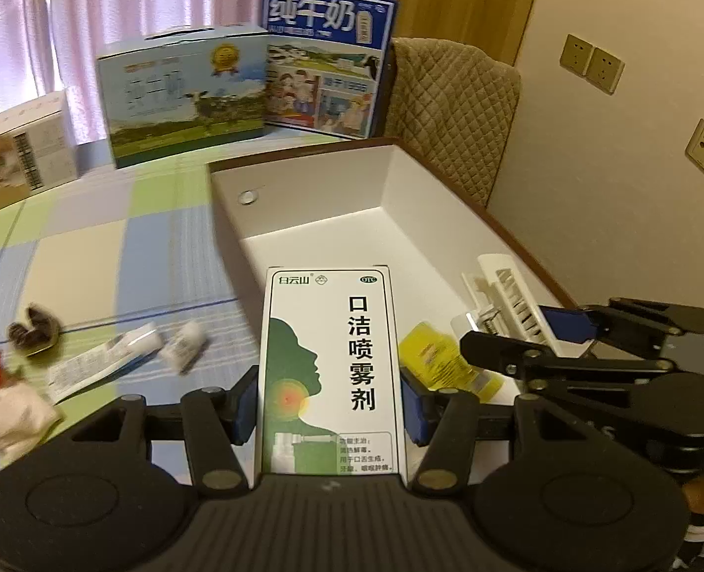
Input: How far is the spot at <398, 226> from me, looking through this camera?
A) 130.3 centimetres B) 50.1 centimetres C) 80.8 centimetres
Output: B)
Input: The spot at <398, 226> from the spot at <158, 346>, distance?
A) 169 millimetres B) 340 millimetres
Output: B)
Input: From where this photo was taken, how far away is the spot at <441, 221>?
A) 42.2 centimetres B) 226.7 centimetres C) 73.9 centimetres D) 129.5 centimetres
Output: A)
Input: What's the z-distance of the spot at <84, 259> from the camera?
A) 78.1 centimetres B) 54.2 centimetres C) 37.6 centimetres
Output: C)
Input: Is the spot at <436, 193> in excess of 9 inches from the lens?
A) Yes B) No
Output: A)
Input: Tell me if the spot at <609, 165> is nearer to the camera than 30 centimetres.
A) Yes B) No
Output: B)
